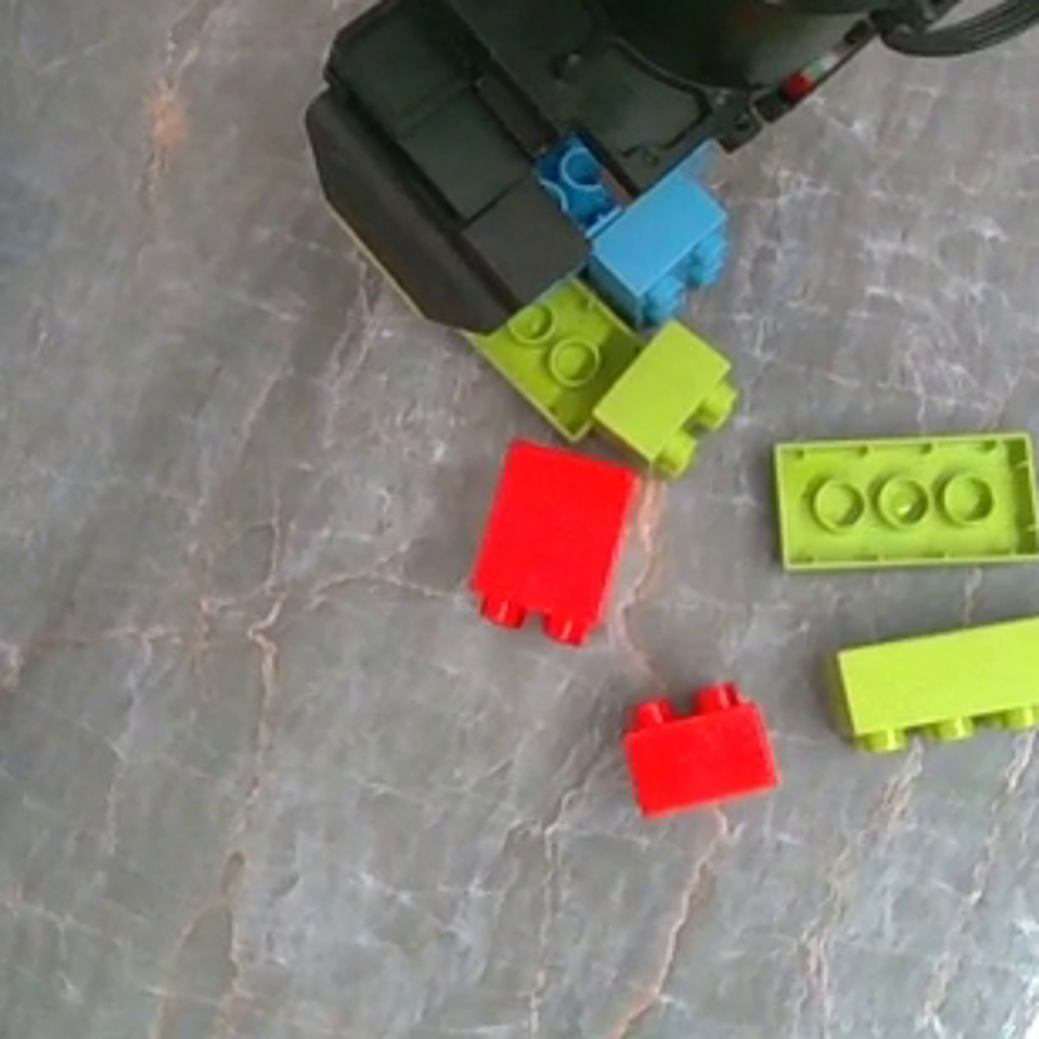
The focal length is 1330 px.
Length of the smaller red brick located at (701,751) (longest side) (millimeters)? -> 33 mm
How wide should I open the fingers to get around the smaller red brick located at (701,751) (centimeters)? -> 2 cm
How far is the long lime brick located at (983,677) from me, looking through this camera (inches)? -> 12 in
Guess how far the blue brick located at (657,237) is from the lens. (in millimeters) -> 334 mm
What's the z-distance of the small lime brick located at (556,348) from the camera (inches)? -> 14 in
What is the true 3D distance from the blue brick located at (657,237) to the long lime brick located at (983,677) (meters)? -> 0.13 m
